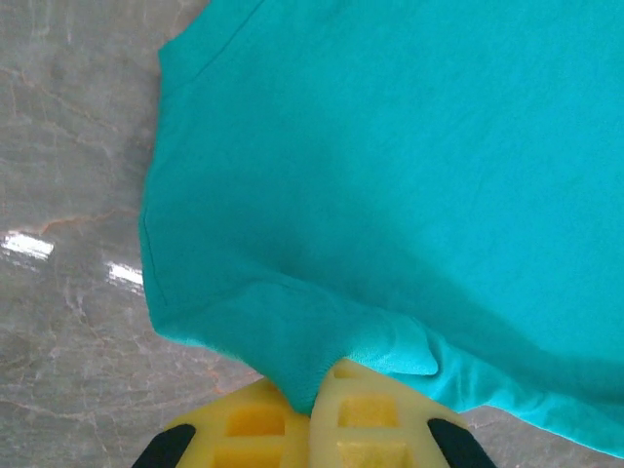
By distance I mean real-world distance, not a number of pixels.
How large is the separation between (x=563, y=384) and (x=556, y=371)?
0.015 m

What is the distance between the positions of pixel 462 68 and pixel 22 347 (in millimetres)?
272

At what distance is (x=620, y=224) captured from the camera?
0.271 m

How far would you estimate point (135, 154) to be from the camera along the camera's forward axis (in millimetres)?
177

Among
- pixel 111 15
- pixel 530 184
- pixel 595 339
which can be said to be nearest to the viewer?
pixel 111 15

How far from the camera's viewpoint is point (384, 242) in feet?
0.747

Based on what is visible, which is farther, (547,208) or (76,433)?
(547,208)

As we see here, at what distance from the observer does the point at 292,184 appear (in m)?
0.201

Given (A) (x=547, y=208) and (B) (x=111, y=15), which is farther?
(A) (x=547, y=208)

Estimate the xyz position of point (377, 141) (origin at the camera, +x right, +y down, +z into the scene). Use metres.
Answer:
(0.038, -0.050, 0.207)

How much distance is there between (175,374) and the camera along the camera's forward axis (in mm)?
222

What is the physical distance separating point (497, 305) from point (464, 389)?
2.53 inches

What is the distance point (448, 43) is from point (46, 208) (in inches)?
8.48

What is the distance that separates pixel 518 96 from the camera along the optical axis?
225 millimetres

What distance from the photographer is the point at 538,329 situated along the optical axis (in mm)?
286

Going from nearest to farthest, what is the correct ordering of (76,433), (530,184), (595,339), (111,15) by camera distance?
(111,15) → (76,433) → (530,184) → (595,339)

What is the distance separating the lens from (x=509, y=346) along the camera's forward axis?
11.07 inches

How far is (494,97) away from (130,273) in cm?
22.4

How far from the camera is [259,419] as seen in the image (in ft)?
0.231

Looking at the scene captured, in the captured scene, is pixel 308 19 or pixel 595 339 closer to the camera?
pixel 308 19

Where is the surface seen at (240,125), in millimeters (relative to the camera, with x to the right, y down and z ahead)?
(-32, -53, 185)

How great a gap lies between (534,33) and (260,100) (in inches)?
6.38

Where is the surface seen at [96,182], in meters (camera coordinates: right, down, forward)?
(-0.097, -0.024, 0.176)
